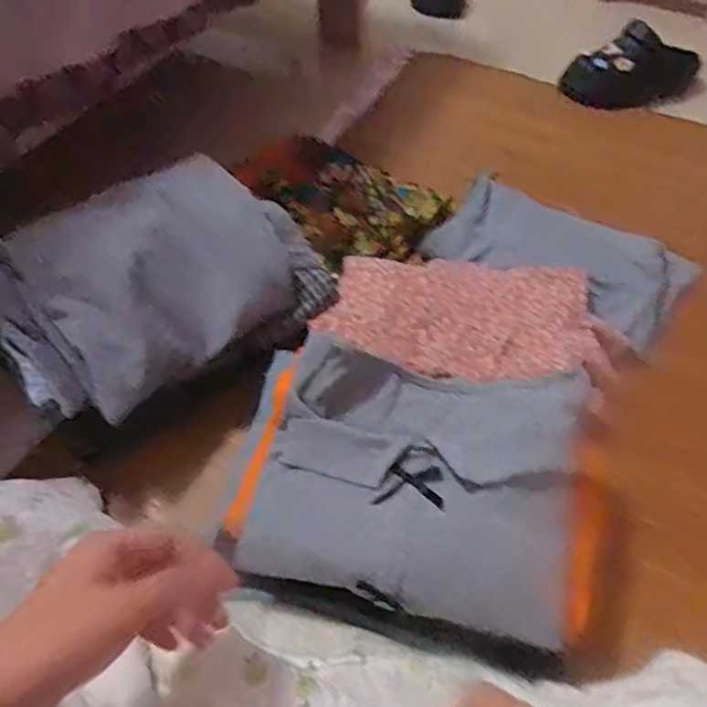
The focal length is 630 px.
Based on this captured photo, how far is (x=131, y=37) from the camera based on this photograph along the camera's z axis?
73.4cm

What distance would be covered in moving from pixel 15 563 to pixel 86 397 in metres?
0.162

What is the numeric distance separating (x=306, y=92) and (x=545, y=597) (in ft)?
2.897

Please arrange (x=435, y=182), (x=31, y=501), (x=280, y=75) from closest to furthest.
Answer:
(x=31, y=501)
(x=435, y=182)
(x=280, y=75)

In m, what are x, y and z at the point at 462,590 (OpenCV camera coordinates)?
(0.079, 0.171, 0.455)

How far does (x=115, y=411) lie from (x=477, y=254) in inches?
17.98

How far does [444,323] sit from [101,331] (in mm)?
335

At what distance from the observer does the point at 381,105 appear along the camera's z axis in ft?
3.196

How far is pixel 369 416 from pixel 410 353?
14.4cm

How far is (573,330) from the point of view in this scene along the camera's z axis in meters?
0.676

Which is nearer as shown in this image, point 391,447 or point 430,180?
point 391,447

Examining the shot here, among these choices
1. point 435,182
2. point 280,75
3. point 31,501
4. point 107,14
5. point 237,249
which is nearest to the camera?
point 31,501

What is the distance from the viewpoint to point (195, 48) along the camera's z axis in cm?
84.1

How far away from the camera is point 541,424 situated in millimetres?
495

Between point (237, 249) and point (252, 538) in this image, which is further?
point (237, 249)

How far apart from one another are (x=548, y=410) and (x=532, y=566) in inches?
4.83

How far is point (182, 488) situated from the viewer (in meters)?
0.631

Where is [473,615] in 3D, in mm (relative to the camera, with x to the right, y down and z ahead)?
(86, 187, 452)

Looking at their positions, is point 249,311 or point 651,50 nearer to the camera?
point 249,311

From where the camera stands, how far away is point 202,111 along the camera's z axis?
0.913 meters

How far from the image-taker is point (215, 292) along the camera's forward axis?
2.007ft

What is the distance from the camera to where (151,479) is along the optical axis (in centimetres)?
62.5

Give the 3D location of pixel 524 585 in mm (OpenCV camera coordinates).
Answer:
(124, 168, 457)
